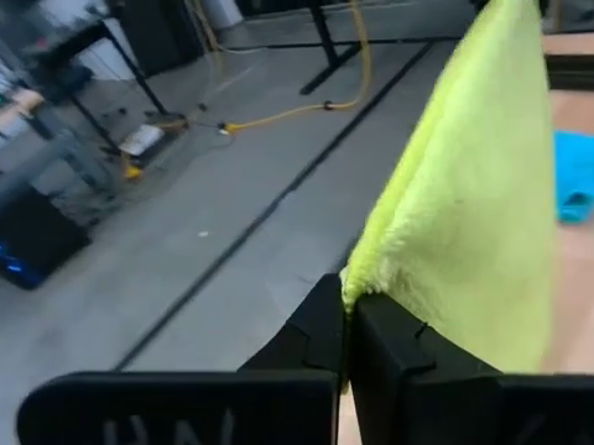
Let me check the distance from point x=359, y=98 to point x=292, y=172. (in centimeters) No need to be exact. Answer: ~74cm
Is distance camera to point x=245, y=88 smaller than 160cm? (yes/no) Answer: No
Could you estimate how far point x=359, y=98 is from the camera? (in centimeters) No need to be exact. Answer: ~259cm
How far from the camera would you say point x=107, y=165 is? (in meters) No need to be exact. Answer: ~3.23m
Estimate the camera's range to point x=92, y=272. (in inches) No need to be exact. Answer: ~93in
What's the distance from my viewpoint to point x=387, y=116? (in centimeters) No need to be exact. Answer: ~233cm
